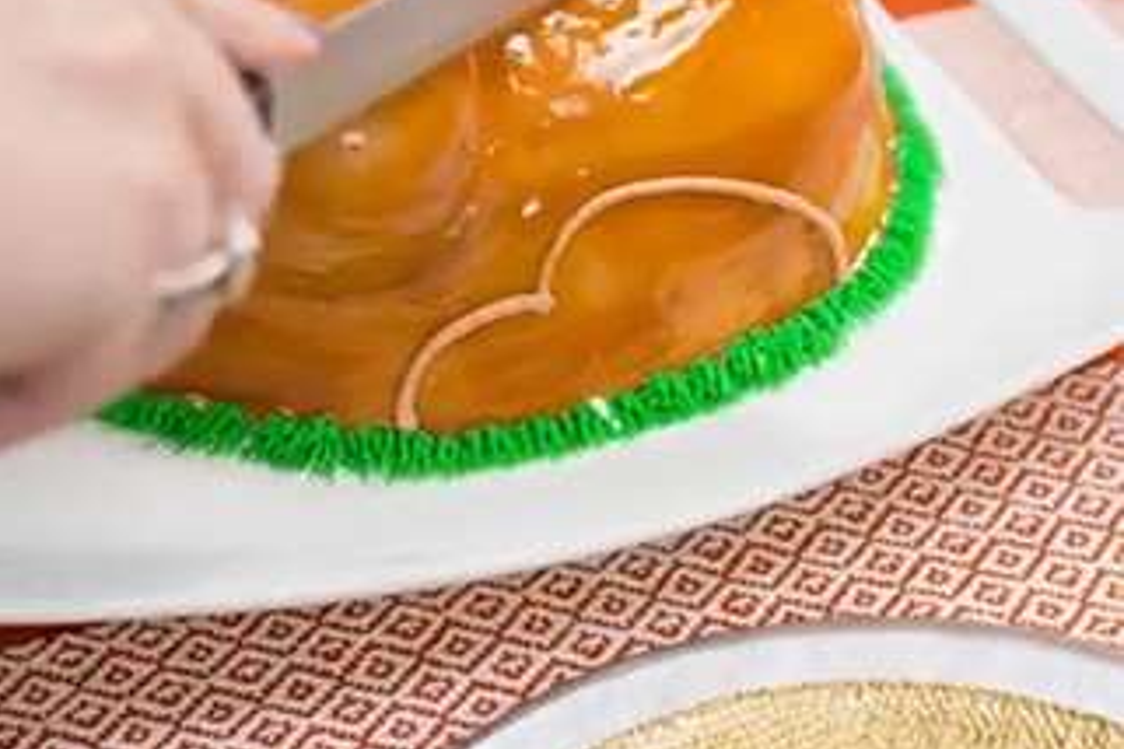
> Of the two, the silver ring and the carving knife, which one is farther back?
the carving knife
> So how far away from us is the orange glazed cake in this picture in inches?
36.1 inches
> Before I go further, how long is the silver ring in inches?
0.8 inches
